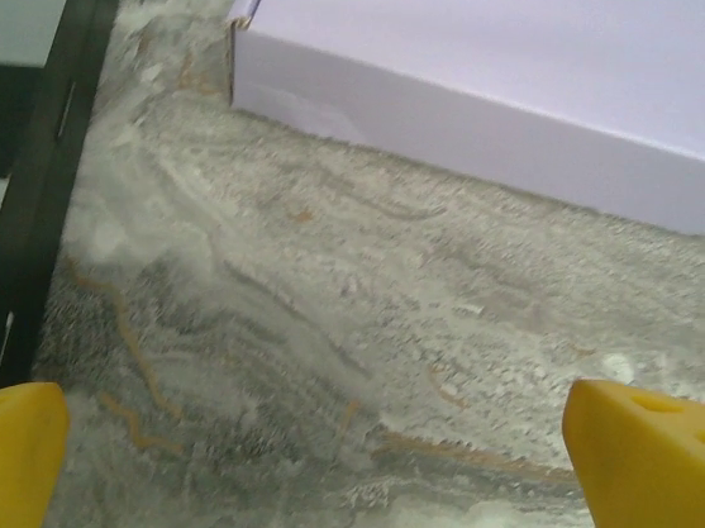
how much do i slide the jaws over and up or down so they're lined up on the box seen at 520,53
Give it in cm. Answer in JSON. Positive means right and up. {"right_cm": 7, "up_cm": 5}
fingertips to the box seen at 520,53, forward component along the approach axis only? Give it in cm. Answer in JSON. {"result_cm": 11}
